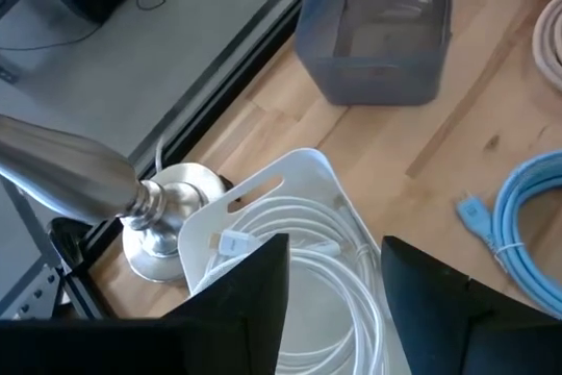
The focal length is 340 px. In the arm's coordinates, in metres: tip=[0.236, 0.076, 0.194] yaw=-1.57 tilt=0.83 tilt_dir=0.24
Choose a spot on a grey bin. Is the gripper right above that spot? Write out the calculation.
Grey bin: at (372, 43)
Spot straight below the gripper: (370, 304)
Gap right in the image ≈ 0.023 m
Gap up in the image ≈ 0.293 m
Image right, in the arm's axes = (cos(yaw), sin(yaw)) = (cos(-1.57), sin(-1.57)) = (0.001, -1.000)
Image up, in the arm's axes = (-sin(yaw), cos(yaw)) = (1.000, 0.001)
Move = gap right · image right + gap up · image up = 0.023 · (0.001, -1.000) + 0.293 · (1.000, 0.001) = (0.293, -0.023) m
New position = tip + move = (0.236, 0.076) + (0.293, -0.023) = (0.529, 0.053) m
Distance to move = √(0.293² + (-0.023)²) = 0.294 m
Lined up (within 0.02 m)? 0.294 ≥ 0.02, so no
